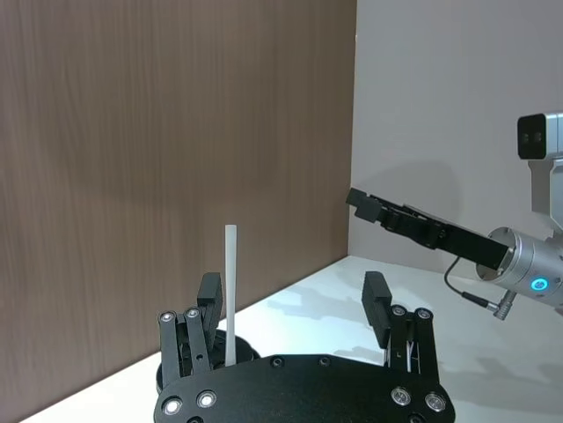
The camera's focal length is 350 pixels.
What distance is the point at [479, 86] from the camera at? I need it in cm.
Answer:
Maybe 71.3 centimetres.
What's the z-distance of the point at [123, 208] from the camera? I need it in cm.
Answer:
Its depth is about 41.4 centimetres.
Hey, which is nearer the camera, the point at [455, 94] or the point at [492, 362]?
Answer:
Pretty sure it's the point at [492, 362].
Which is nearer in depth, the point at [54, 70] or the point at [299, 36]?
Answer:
The point at [54, 70], by the look of it.
